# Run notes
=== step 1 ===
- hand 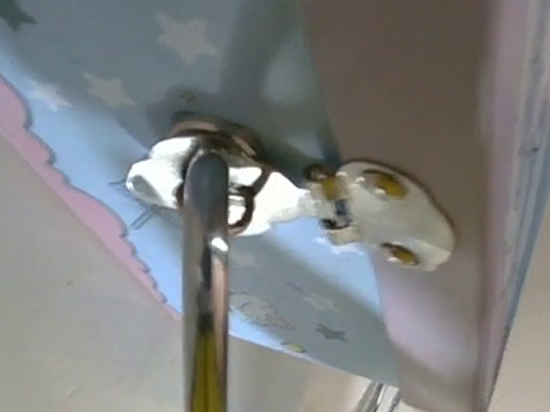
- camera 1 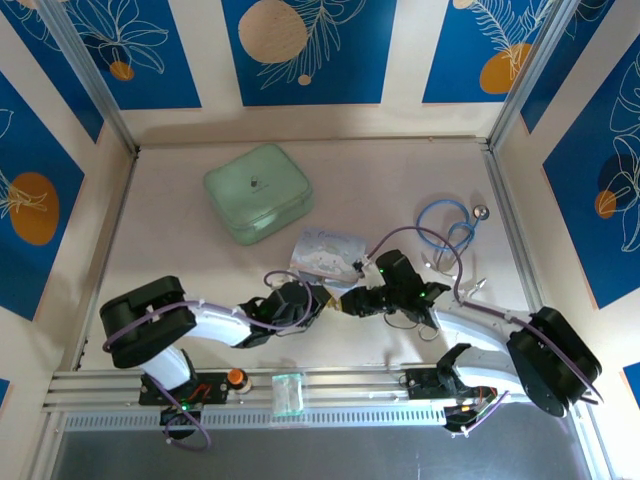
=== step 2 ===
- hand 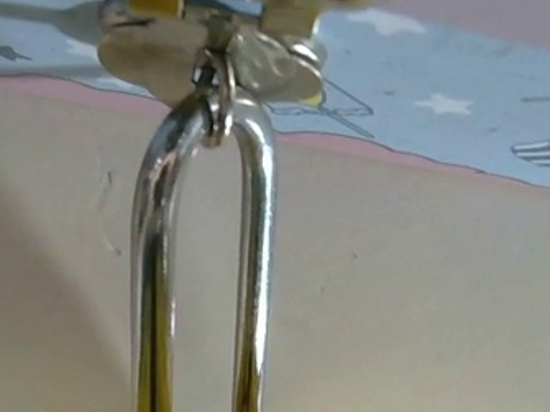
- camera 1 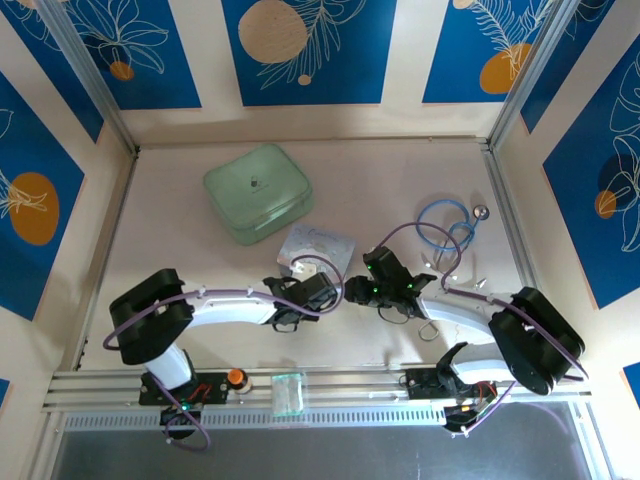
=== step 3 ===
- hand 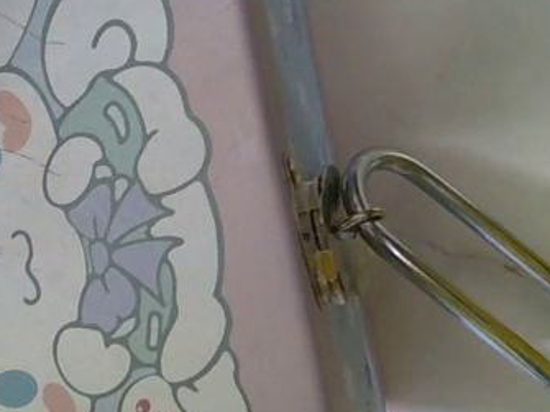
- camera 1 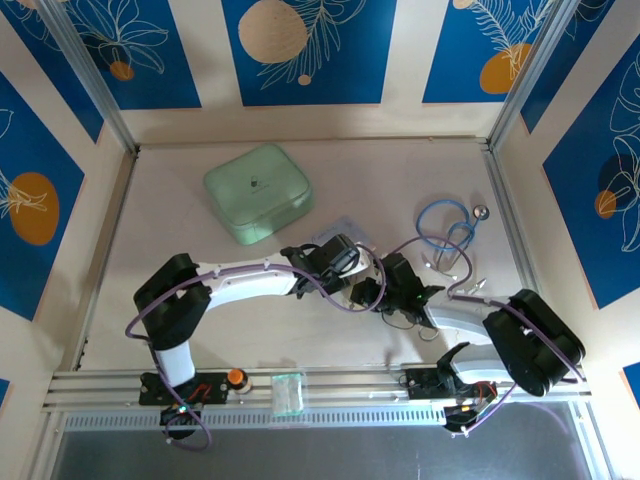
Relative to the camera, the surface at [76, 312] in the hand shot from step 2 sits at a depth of 4.0 in.
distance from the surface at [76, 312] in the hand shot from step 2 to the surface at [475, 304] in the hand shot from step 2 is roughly 2.6 in
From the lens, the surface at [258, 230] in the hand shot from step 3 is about 3.3 in away.
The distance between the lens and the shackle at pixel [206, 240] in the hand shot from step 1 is 3.0 in.
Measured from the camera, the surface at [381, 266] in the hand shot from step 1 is 3.6 in away.
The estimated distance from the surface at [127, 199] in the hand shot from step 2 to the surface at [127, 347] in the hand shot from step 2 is 1.0 in.
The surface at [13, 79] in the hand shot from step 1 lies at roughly 3.3 in from the camera.
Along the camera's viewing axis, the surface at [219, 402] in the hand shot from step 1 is 3.0 in out.
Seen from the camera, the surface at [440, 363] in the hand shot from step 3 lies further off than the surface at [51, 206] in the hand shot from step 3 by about 2.1 in.
